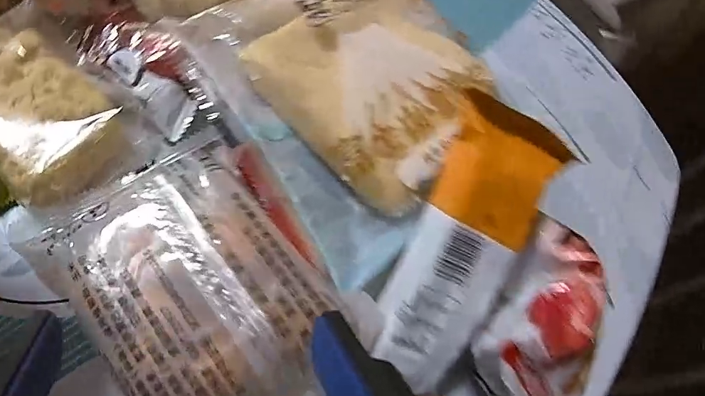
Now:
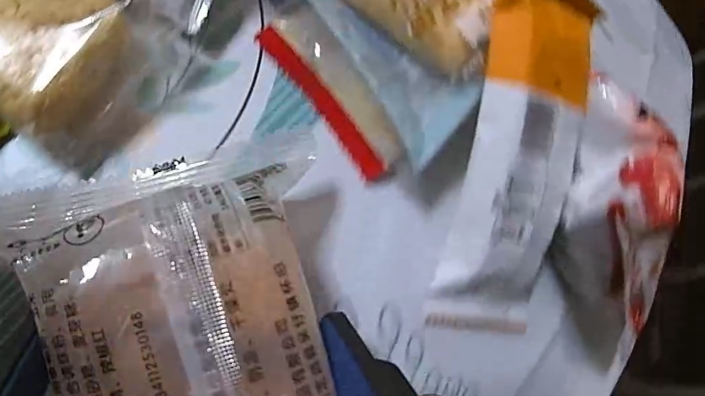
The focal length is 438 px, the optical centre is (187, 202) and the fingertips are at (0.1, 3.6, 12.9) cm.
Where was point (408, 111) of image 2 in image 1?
[344, 244]
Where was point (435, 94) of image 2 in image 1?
[376, 227]
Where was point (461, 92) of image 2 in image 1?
[397, 227]
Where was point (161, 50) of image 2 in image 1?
[148, 150]
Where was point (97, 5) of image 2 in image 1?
[97, 108]
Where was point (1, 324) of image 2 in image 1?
out of view
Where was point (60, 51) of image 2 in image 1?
[60, 143]
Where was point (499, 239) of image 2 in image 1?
[400, 346]
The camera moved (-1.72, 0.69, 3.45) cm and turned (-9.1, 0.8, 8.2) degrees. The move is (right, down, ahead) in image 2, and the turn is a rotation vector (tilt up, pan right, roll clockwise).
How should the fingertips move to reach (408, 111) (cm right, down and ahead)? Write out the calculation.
Same point in image 1: (344, 244)
Lens distortion: too large to triangulate
Depth ≈ 13.1 cm
Right of the camera ≈ 7.4 cm
Down from the camera ≈ -3.1 cm
Offset = (right, down, depth) - fingertips = (7.4, -3.1, 13.1) - (0.1, 3.6, 12.9) = (7.3, -6.7, 0.2) cm
If I closed now, would that point be between the fingertips? no
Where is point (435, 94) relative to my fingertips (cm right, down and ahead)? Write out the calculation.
Same point in image 1: (376, 227)
Lens distortion: too large to triangulate
Depth ≈ 12.9 cm
Right of the camera ≈ 8.5 cm
Down from the camera ≈ -3.7 cm
Offset = (right, down, depth) - fingertips = (8.5, -3.7, 12.9) - (0.1, 3.6, 12.9) = (8.4, -7.3, 0.0) cm
If I closed now, would that point be between the fingertips? no
